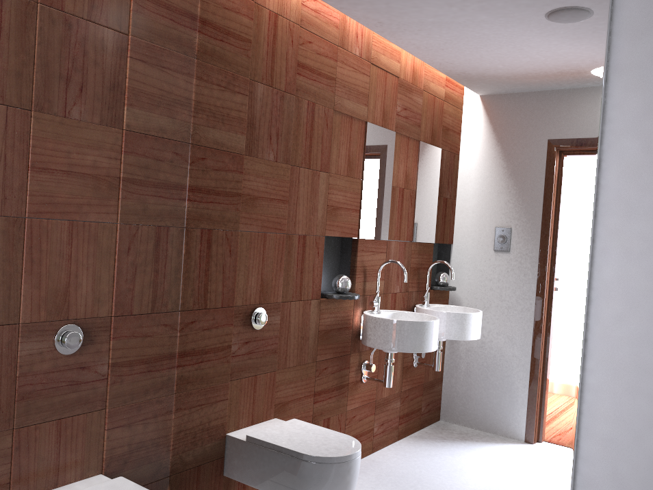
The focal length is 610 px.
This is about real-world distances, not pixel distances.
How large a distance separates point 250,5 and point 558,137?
46.8 inches

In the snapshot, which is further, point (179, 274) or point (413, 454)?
point (179, 274)

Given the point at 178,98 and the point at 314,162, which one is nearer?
the point at 314,162

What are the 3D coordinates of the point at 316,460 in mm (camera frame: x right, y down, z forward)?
(-32, 680, 1915)

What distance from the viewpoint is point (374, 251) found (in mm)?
1811

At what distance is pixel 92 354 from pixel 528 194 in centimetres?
146

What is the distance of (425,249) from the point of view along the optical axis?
172 cm

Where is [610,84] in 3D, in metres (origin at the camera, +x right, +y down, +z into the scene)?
(0.68, -0.39, 1.47)

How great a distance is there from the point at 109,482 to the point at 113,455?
16cm

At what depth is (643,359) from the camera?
1412 millimetres

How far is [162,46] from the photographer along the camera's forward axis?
2.15 m

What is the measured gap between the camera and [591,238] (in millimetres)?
1465

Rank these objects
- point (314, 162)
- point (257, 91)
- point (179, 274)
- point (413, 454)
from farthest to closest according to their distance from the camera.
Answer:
point (179, 274)
point (257, 91)
point (314, 162)
point (413, 454)

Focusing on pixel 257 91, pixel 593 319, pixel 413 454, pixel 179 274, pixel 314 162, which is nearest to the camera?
pixel 593 319

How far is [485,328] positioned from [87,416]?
1.33 m

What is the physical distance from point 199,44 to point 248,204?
2.18 feet

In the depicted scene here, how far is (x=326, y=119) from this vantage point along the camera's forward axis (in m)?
1.93

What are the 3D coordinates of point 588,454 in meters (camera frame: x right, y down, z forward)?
(0.63, 0.51, 1.48)

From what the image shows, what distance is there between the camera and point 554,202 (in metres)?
1.52

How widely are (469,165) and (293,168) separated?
2.00 feet

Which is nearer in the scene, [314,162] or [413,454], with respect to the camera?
[413,454]

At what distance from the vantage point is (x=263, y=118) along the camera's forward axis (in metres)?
2.08

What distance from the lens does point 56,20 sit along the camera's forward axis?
1.83 m
